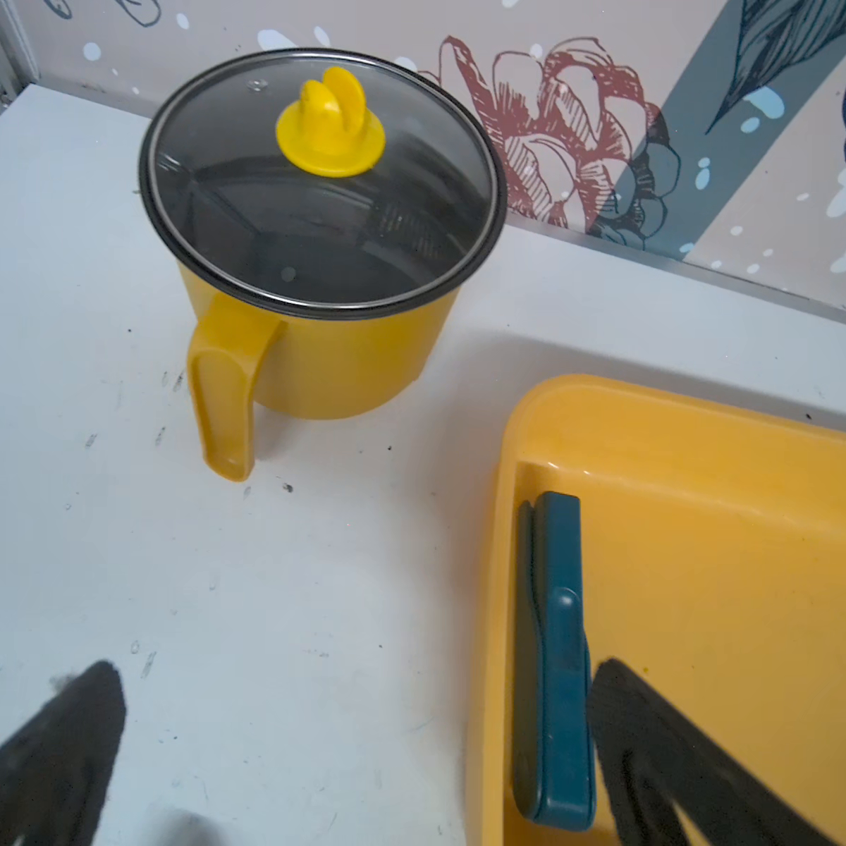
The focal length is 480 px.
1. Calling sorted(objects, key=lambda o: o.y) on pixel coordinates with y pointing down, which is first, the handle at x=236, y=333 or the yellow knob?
the yellow knob
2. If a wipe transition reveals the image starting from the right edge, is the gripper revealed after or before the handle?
before
